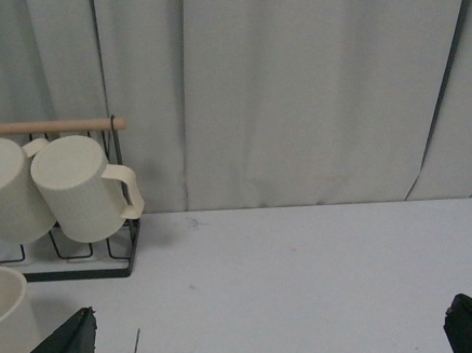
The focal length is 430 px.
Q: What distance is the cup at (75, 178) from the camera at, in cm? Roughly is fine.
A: 42 cm
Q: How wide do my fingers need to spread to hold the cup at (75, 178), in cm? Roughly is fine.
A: 9 cm
